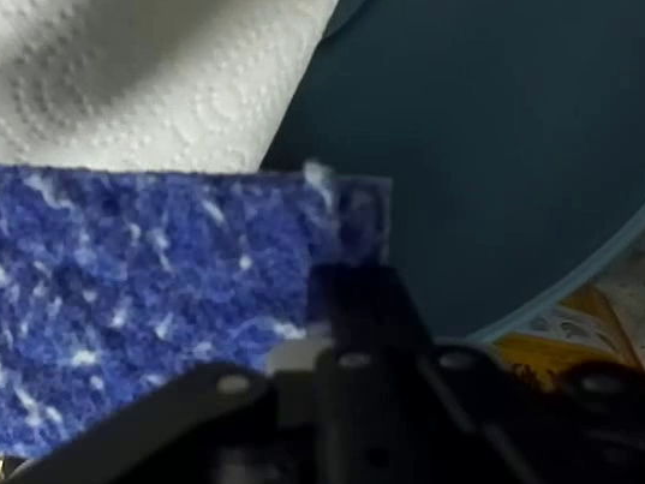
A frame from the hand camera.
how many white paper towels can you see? just one
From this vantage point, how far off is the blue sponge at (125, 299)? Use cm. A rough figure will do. 16 cm
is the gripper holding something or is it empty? holding something
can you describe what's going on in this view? a dark gripper is holding a flat blue piece of material with white flecks. behind it there's a white embossed paper towel and a large dark teal rounded surface with a lighter rim. a bit of yellow packaging shows at the lower right.
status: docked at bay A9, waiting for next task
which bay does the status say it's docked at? bay A9
